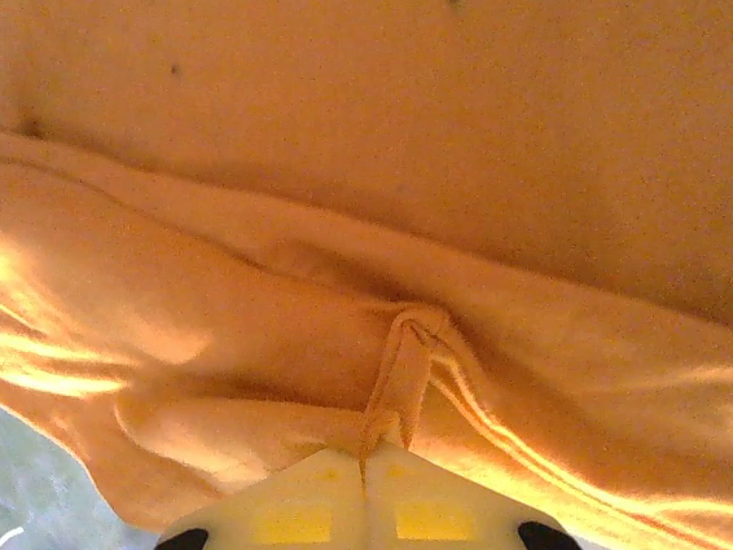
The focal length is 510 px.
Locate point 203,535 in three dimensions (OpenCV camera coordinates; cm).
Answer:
(-2.0, 3.2, 6.2)

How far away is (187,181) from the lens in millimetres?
141

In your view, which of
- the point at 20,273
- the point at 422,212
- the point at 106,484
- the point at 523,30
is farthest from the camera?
the point at 106,484

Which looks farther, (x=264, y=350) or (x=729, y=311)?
(x=264, y=350)

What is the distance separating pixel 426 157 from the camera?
11.6 centimetres

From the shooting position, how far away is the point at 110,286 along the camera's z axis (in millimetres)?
138

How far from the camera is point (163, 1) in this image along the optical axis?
0.129 m

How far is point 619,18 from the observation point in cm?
9.4

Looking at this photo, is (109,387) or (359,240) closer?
(359,240)

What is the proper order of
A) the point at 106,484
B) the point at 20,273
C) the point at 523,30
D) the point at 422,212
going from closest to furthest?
the point at 523,30 → the point at 422,212 → the point at 20,273 → the point at 106,484

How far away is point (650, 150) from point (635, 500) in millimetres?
73

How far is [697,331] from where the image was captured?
0.099 m

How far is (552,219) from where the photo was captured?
0.361ft

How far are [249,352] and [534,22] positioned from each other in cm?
9.8

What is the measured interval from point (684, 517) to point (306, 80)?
0.422 ft

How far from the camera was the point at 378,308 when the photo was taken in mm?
119

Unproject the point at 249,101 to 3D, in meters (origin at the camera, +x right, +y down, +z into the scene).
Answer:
(-0.030, -0.045, 0.129)

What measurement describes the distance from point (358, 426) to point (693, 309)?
0.242ft

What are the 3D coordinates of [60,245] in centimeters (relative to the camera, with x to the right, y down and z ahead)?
(-8.8, -0.9, 14.1)

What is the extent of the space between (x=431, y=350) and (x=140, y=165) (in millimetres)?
104

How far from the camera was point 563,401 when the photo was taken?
0.366 feet

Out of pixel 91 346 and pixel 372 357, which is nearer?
pixel 372 357
